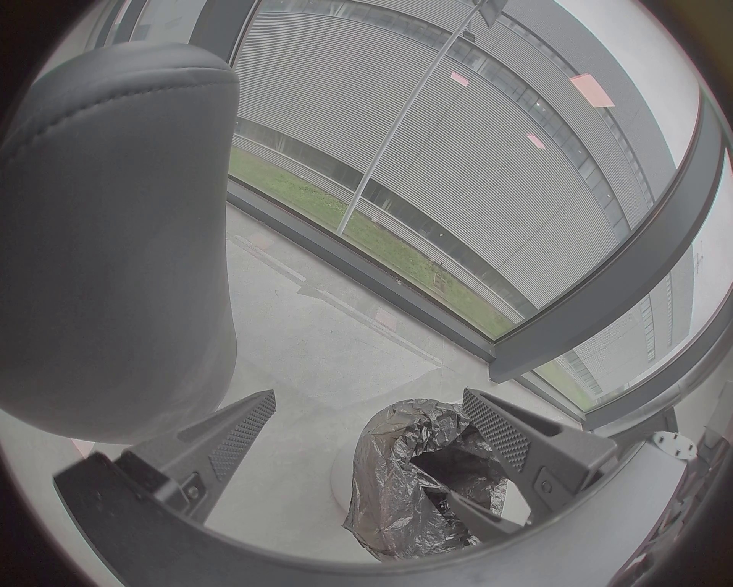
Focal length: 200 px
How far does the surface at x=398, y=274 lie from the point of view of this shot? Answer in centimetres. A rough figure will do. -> 68
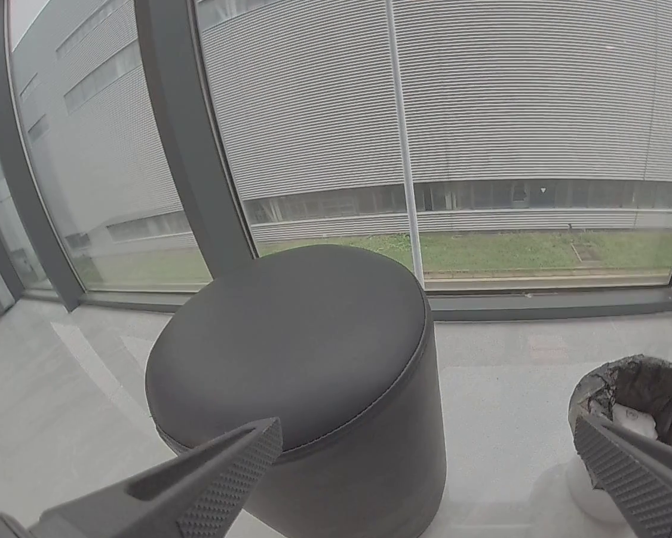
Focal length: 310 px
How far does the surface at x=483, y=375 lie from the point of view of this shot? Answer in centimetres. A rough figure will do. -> 66
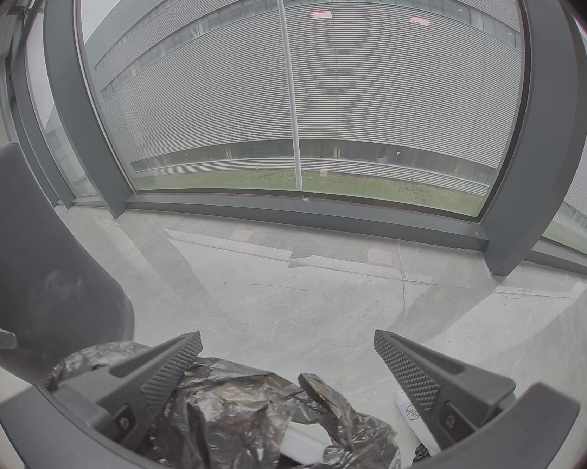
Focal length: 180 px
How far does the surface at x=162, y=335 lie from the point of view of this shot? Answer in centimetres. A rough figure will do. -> 28
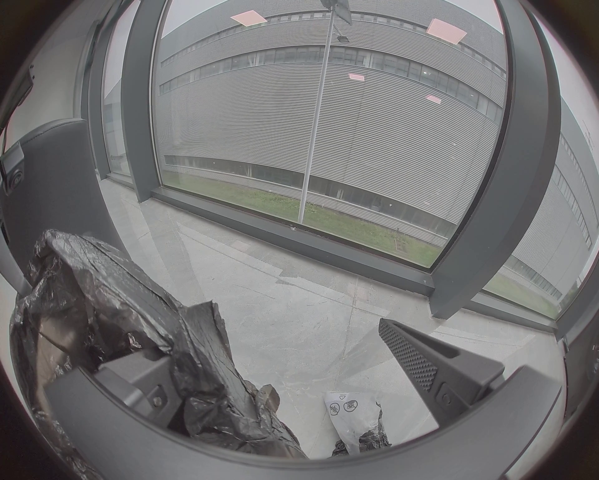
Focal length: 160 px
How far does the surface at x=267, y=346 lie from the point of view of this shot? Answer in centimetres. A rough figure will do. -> 29
